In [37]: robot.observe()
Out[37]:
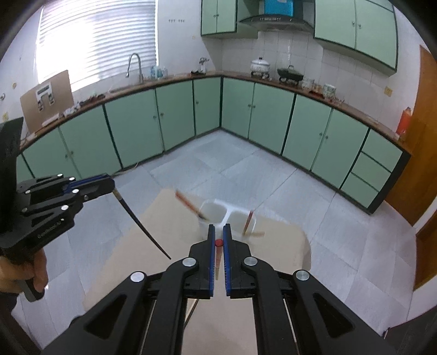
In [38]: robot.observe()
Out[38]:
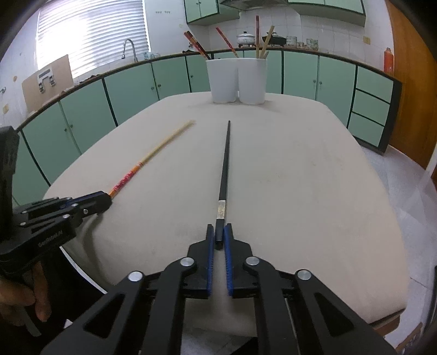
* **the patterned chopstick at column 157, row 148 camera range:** 24.4 centimetres
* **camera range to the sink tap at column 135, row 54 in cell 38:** 133.5 centimetres
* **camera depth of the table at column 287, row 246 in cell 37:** 50.1 centimetres
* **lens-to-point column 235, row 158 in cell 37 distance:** 175.1 centimetres
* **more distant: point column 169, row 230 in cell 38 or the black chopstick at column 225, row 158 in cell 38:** the black chopstick at column 225, row 158 in cell 38
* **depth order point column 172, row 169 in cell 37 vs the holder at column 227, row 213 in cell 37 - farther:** point column 172, row 169 in cell 37
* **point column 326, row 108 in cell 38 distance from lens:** 37.6 centimetres
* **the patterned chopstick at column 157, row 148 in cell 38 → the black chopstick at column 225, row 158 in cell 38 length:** 11.4 centimetres
